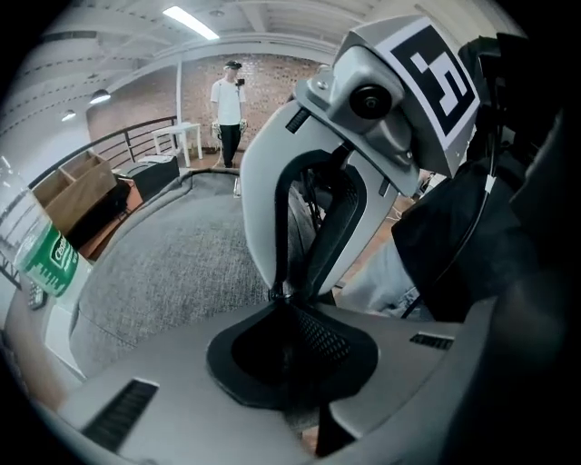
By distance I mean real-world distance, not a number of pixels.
spatial distance the point at (401,184) to the point at (256,164) ... 11.6 centimetres
the point at (198,157) depth (from camera) ... 249.8 centimetres
camera depth of the point at (409,179) ... 9.2 centimetres
